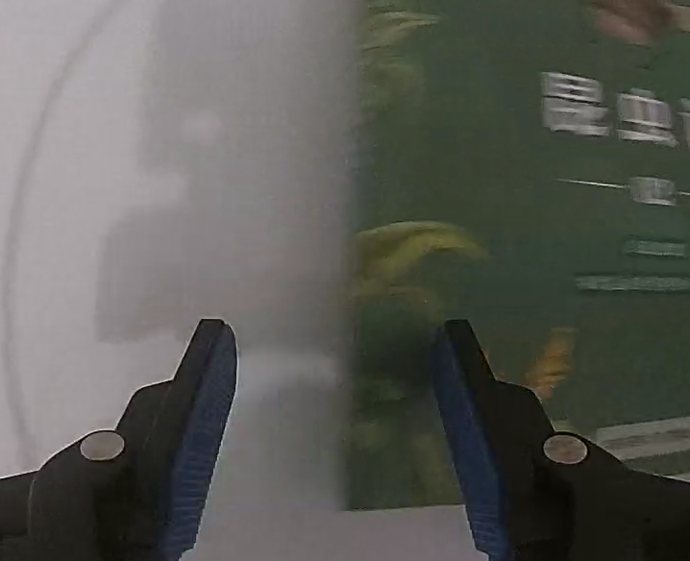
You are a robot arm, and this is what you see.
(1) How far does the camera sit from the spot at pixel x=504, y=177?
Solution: 140 mm
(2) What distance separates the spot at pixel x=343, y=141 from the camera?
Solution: 141 mm
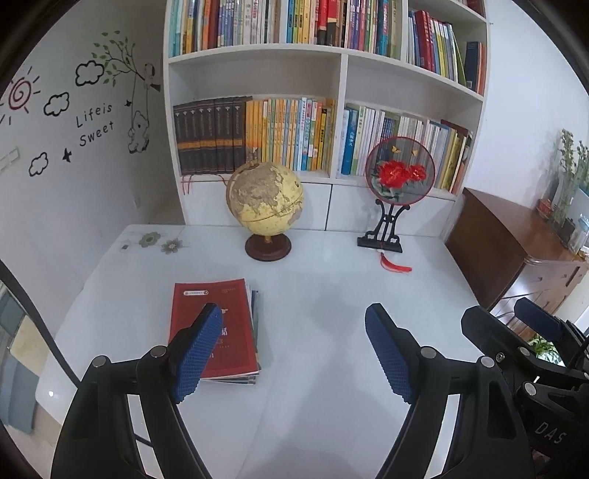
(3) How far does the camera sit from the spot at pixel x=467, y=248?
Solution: 628 mm
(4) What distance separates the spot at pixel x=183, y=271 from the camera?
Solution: 589 mm
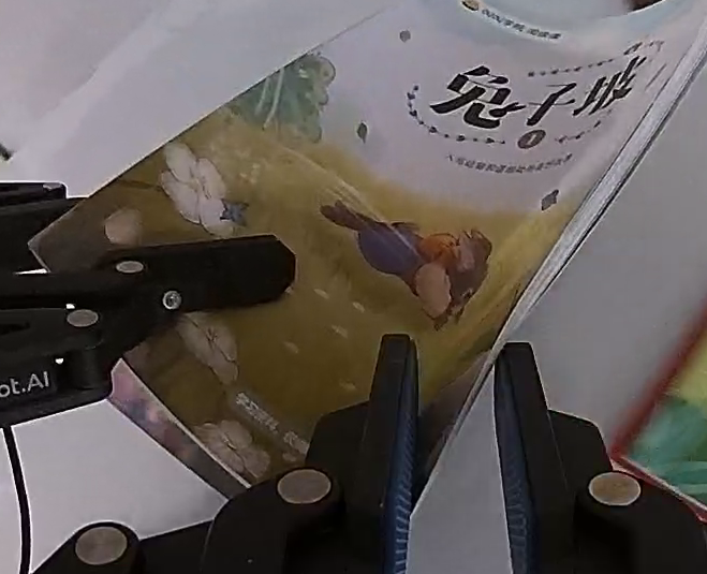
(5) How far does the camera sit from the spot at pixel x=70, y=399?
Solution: 128 mm
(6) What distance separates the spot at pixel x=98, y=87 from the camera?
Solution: 656 mm
